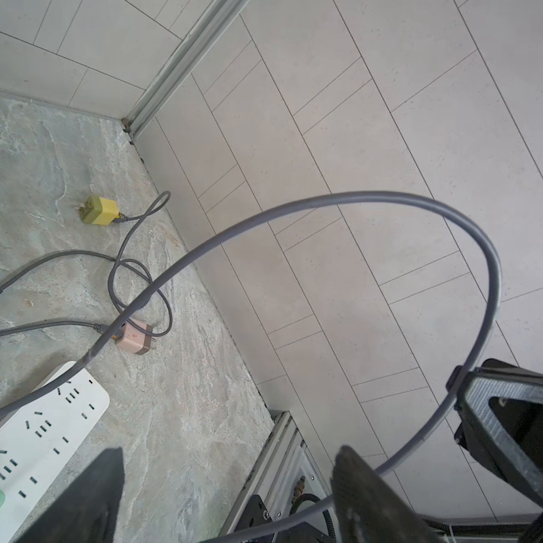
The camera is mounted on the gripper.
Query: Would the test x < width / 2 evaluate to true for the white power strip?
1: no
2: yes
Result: 2
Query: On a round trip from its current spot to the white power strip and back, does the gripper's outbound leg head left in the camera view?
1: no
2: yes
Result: 2
